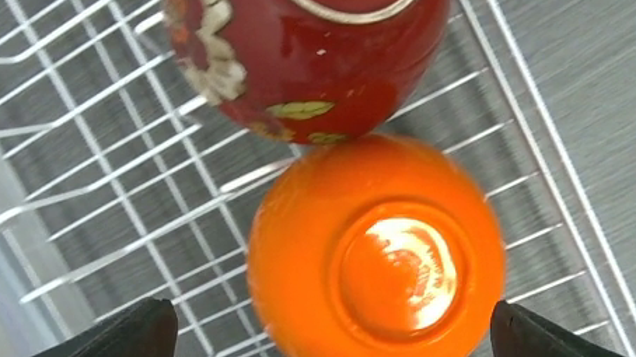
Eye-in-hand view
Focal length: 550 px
**Question:** Is the orange mug seen at (378, 261) within 19 mm of the axis the gripper points along? Write 1 for yes and 0 for no.
**Answer:** 0

**Question:** In this gripper-camera shot, is the dark red bowl seen at (317, 2) positioned more than 200 mm from the fingertips, measured point to point? Write 1 for yes and 0 for no.
**Answer:** 0

**Question:** If the gripper were moved 70 mm forward, would its fingertips pass beyond the orange mug seen at (378, 261)? Write 1 for yes and 0 for no.
**Answer:** 1

